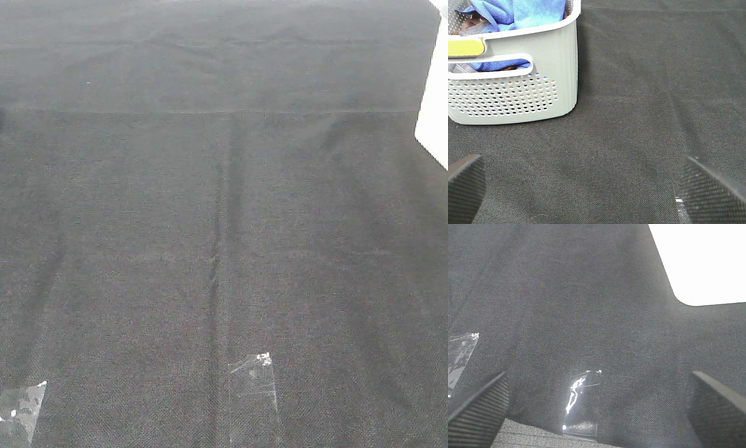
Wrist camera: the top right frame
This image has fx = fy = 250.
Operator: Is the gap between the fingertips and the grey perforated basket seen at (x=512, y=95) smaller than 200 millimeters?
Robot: No
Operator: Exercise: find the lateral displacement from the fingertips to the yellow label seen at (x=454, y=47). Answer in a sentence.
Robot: The left/right displacement of the yellow label seen at (x=454, y=47) relative to the tool tip is 0.151 meters left.
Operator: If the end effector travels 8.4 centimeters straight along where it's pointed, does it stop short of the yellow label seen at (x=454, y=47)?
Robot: Yes
